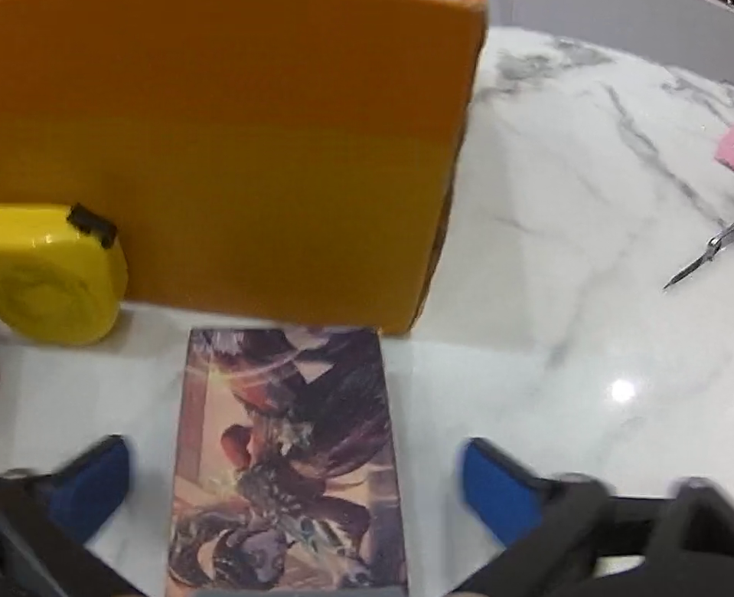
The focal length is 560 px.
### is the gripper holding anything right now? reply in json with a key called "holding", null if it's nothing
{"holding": null}

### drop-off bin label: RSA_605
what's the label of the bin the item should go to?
it should go to the bin labelled RSA_605.

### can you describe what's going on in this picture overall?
a gripper with blue pads is open over a white marbled surface, with a flat item covered in fantasy-style artwork between its two fingers. behind that is a big orange-yellow box, with a shiny yellow rounded object on the left. the pointed metal tip of something and a bit of pink show at the right edge.

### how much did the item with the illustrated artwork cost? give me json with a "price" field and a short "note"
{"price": null, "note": "can't tell the price from a photo"}

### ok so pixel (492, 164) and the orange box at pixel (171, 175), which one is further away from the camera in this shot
pixel (492, 164)

